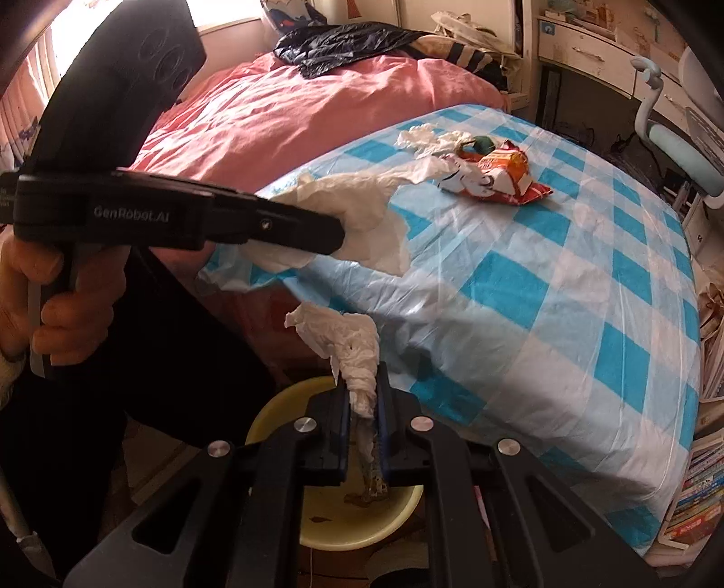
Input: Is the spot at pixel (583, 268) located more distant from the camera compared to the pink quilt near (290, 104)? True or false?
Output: False
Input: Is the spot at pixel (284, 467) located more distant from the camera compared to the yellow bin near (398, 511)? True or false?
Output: False
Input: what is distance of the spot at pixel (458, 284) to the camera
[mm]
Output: 179mm
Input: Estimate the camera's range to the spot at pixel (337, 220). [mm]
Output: 124mm
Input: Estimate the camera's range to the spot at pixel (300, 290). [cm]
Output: 27.1cm
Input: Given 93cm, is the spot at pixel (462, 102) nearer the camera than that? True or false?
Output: True
